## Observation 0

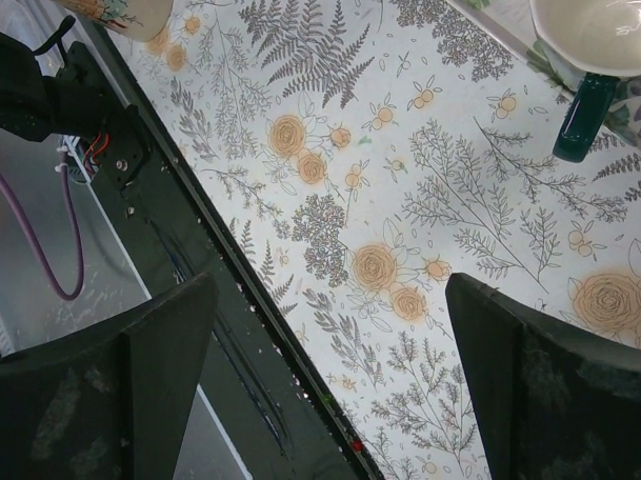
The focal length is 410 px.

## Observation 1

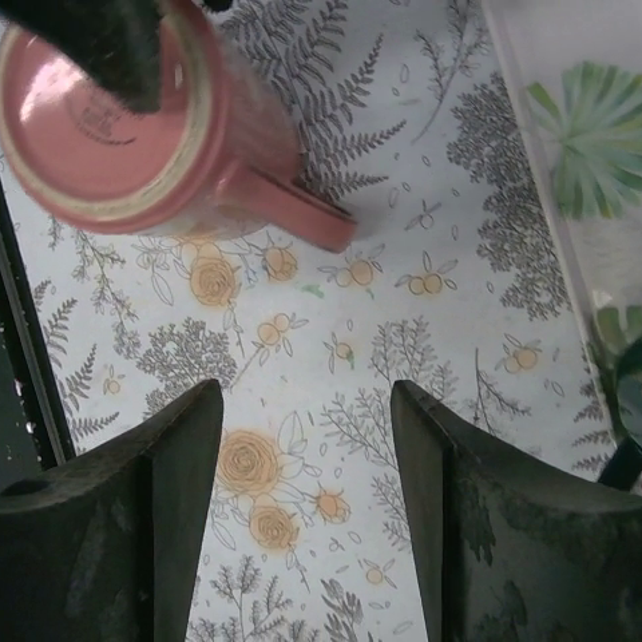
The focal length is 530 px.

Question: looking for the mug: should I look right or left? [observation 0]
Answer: right

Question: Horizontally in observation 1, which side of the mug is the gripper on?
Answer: right

